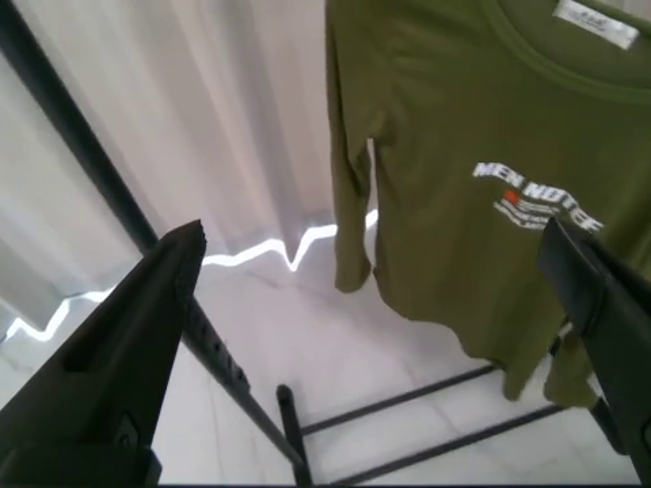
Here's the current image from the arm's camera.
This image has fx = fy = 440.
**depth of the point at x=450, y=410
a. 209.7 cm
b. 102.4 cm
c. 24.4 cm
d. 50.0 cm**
b

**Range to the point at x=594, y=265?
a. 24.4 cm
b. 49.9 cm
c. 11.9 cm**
c

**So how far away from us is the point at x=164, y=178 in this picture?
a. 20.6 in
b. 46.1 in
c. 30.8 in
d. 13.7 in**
b

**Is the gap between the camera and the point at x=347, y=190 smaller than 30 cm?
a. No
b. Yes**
a

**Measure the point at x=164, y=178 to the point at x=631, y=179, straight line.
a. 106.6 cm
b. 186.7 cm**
a

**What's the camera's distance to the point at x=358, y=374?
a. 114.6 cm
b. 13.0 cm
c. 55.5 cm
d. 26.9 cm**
a

